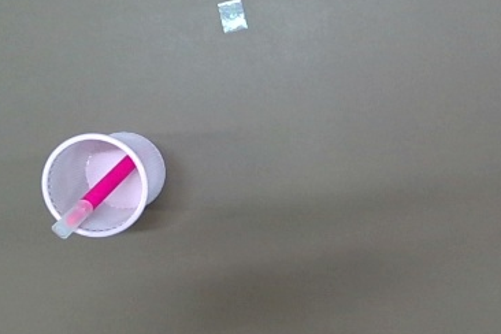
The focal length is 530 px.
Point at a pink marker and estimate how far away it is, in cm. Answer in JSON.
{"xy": [67, 223], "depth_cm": 44.7}
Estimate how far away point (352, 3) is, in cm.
53.3
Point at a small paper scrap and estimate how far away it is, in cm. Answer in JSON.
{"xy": [232, 14], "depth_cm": 52.9}
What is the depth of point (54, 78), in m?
0.53
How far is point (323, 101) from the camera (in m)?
0.55
